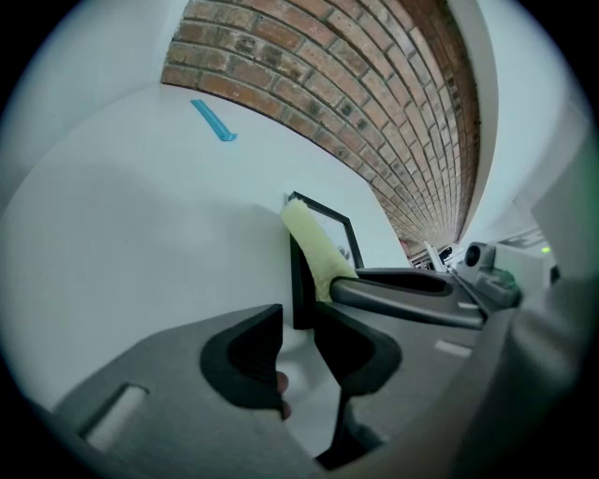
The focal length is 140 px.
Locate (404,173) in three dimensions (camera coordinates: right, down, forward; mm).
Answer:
(534, -316, 575)

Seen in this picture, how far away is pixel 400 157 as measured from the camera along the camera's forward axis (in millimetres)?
492

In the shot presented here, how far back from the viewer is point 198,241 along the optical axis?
0.308ft

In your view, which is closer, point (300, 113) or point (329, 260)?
point (329, 260)

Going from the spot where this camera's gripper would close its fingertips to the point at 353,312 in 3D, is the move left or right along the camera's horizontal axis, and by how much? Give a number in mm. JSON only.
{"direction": "right", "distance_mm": 25}

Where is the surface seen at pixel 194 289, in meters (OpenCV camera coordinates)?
(-0.069, 0.035, 0.078)

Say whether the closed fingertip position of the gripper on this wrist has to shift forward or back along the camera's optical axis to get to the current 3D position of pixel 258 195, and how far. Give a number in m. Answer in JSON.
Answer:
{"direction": "forward", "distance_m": 0.044}

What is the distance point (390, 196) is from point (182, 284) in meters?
0.93

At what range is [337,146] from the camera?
17.12 inches

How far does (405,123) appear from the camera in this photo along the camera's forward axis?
0.36 metres

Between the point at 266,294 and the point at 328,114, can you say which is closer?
the point at 266,294

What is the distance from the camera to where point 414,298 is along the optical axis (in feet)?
0.21

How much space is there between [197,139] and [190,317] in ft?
0.66

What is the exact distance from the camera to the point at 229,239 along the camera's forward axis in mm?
110

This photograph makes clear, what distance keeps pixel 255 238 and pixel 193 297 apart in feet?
0.23

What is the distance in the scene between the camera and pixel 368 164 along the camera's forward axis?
0.51m

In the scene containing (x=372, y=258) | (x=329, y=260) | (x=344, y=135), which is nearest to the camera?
(x=329, y=260)

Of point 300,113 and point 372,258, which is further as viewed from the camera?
point 300,113

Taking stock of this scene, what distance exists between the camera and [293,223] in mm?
120

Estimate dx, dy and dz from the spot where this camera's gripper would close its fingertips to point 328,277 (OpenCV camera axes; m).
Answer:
(0.017, -0.019, 0.003)

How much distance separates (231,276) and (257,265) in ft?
0.08

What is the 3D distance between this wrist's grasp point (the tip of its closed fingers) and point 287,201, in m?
0.12

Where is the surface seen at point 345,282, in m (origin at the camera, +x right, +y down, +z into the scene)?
(0.036, 0.034, 0.100)

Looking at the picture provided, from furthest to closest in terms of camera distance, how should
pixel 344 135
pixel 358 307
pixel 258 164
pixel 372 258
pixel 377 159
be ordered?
pixel 377 159, pixel 344 135, pixel 372 258, pixel 258 164, pixel 358 307

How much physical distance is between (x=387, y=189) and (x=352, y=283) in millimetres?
768

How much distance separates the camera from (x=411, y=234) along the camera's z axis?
1348 mm

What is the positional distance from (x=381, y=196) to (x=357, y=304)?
0.80 m
